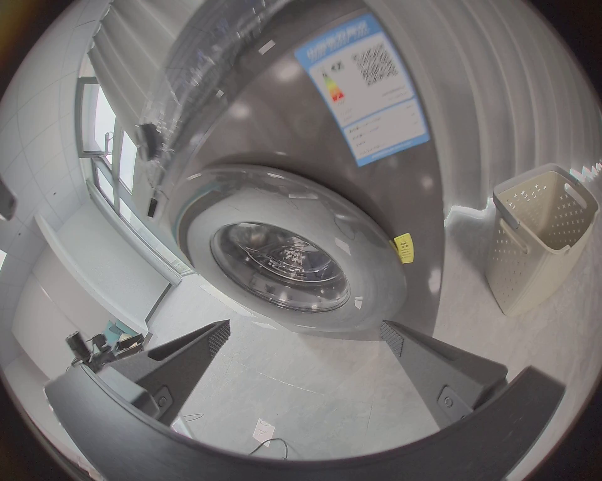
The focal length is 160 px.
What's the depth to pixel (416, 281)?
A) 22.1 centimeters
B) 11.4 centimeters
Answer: A
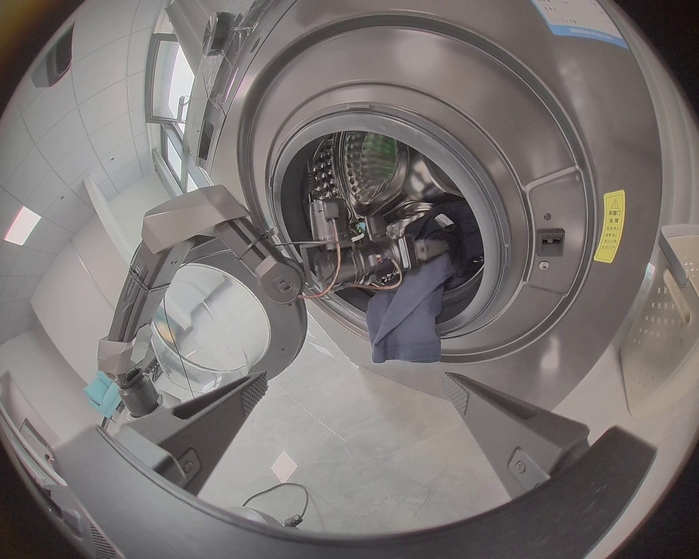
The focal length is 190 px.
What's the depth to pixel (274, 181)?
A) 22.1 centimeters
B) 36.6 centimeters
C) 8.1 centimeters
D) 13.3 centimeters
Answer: A
